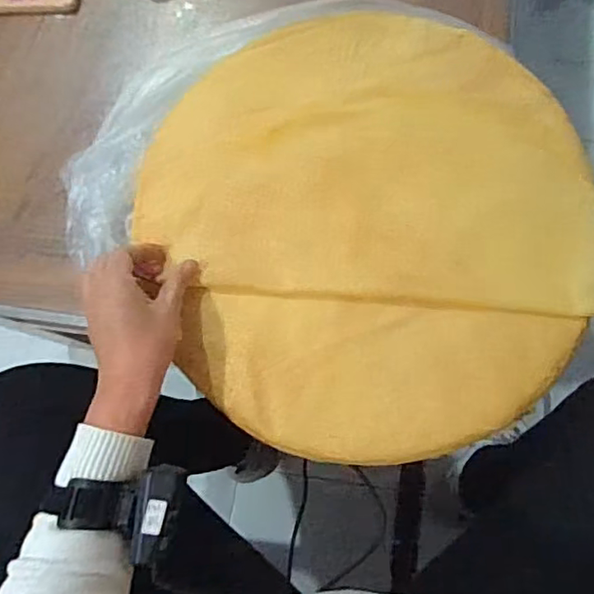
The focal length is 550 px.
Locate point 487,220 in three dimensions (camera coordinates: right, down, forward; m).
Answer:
(0.219, -0.087, 0.594)

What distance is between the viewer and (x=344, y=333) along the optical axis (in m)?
0.574

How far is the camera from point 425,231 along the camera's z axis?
0.597 meters

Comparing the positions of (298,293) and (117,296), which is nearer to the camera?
(117,296)

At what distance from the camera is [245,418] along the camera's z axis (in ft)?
1.911

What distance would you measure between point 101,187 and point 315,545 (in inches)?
28.69

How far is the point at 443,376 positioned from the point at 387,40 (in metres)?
0.412

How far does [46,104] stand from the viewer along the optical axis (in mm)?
761

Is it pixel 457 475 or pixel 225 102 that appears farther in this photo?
pixel 457 475

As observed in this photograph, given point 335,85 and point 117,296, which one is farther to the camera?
point 335,85

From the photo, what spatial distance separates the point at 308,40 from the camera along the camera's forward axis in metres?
0.660

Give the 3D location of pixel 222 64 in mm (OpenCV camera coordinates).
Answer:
(-87, -290, 674)

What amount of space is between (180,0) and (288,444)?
632 millimetres

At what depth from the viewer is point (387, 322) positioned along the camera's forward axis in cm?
57.6

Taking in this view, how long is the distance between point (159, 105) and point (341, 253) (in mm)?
294

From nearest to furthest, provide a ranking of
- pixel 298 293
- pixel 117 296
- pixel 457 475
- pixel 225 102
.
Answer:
pixel 117 296
pixel 298 293
pixel 225 102
pixel 457 475

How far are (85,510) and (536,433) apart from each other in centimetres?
56.4

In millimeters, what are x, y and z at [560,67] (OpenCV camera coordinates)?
(668, -580, 1255)

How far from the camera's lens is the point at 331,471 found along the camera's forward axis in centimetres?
106.1

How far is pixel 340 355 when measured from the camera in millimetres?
572

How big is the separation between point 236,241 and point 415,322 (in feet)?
0.698

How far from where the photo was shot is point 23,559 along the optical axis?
0.479 meters

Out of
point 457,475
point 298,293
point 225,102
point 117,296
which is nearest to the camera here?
point 117,296
